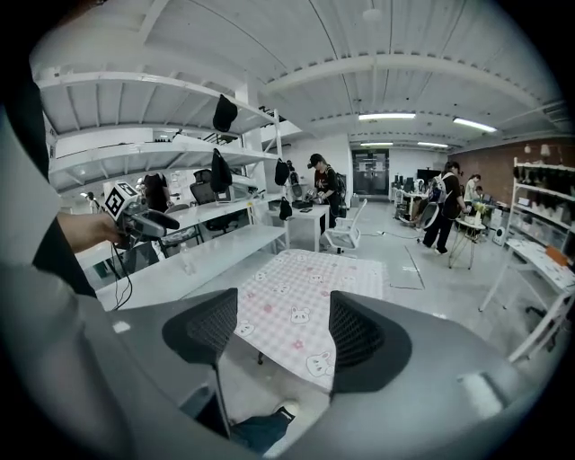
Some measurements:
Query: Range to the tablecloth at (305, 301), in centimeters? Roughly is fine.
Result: about 55 centimeters
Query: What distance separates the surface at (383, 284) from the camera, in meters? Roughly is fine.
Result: about 0.54 meters
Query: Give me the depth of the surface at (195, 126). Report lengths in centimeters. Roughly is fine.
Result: about 133 centimeters
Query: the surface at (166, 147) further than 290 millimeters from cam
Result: yes
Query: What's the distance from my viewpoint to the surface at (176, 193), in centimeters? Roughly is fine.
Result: about 642 centimeters
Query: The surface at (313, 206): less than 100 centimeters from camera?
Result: no
